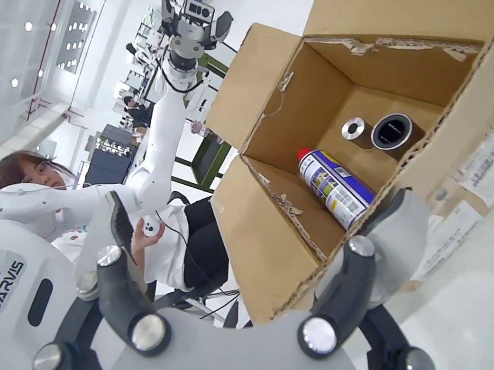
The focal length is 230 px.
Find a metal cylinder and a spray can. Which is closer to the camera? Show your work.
Metal cylinder: at (395, 134), depth: about 29.9 cm
Spray can: at (342, 193), depth: about 33.1 cm
Comparison: 29.9 < 33.1
Answer: metal cylinder
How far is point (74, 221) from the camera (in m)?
0.511
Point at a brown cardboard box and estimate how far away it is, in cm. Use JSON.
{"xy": [405, 30], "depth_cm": 21.0}
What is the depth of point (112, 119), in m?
5.964
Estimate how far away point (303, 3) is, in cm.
194.1
